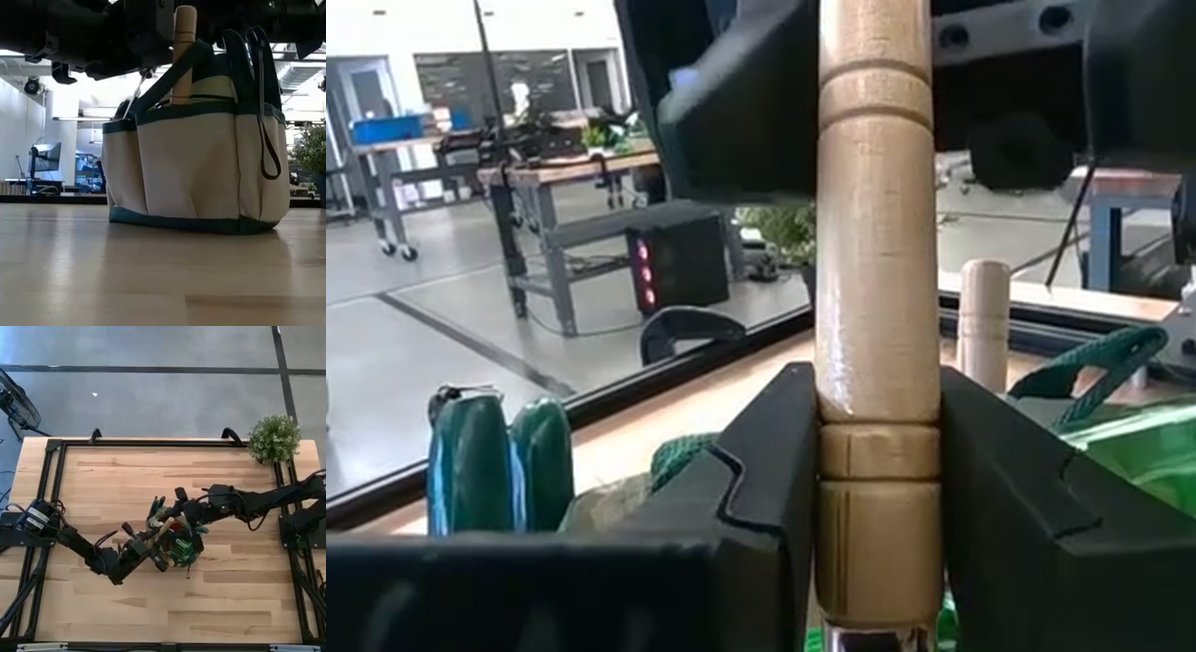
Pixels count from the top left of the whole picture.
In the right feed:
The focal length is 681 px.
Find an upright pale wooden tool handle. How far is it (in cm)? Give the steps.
Location: (876, 221)
Opposite edges: (816, 308), (936, 306)
Size in pixels = sqrt((936 - 816)^2 + (308 - 306)^2) = 120 px
True size ≈ 1.6 cm
Depth = focal length * true size / size in pixels = 681 * 1.6 / 120 = 9.1 cm
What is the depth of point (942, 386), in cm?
9.7
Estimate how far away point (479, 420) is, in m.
0.152
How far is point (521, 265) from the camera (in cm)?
363.9
